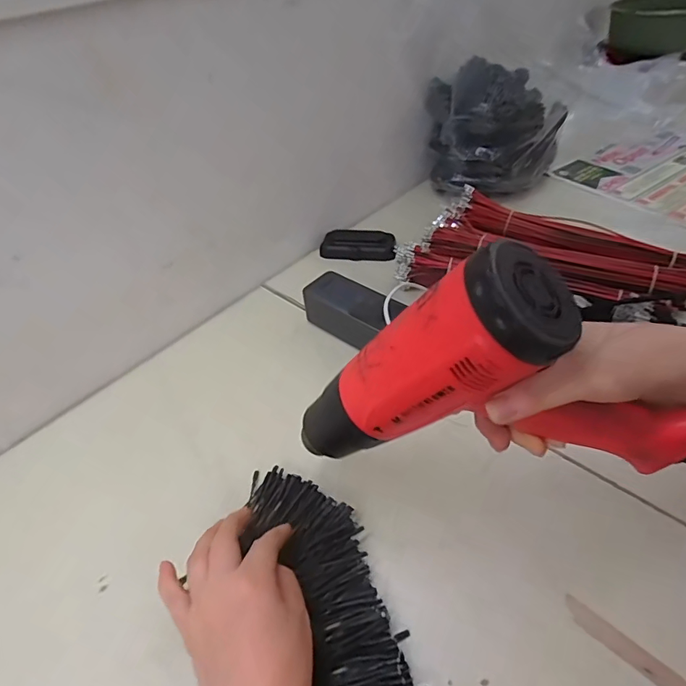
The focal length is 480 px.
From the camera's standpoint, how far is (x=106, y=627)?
368 mm

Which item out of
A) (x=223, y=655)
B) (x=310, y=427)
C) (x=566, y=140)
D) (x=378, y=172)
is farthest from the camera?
(x=566, y=140)

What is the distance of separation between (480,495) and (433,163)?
0.562m

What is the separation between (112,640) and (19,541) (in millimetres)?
128

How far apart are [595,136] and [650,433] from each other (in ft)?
2.507

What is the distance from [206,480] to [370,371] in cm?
25.0

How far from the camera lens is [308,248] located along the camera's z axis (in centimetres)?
70.3

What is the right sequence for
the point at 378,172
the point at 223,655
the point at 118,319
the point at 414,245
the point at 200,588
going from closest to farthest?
the point at 223,655, the point at 200,588, the point at 118,319, the point at 414,245, the point at 378,172

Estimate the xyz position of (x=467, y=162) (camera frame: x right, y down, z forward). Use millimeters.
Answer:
(185, -268, 710)

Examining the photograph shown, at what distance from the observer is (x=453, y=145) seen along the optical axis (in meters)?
0.717

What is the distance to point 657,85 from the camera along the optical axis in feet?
2.590

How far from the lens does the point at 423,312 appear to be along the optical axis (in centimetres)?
26.7

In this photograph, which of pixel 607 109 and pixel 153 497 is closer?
pixel 153 497

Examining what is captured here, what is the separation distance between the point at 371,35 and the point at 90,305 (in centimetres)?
47.2

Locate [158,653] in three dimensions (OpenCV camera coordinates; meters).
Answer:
(-0.136, 0.229, 0.353)

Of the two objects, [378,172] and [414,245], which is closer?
[414,245]

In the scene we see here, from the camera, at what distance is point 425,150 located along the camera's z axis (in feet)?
2.519

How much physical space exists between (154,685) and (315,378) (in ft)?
1.022

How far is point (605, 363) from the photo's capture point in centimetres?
28.5

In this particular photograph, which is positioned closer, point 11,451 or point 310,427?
point 310,427

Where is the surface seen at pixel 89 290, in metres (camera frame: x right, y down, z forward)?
(-0.256, -0.053, 0.484)

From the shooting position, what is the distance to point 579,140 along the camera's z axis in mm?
880

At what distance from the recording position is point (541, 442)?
0.314 m
